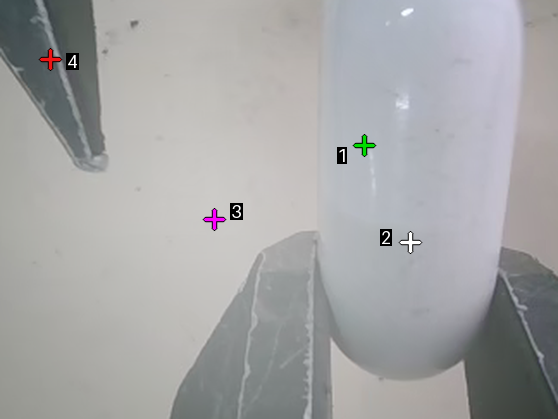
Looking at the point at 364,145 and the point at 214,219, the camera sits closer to the point at 364,145.
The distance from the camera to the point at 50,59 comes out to 8.6 cm.
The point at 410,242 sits 7.0 cm from the camera.
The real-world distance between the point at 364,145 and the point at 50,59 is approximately 4.3 cm.
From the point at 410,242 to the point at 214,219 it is 7.7 cm.
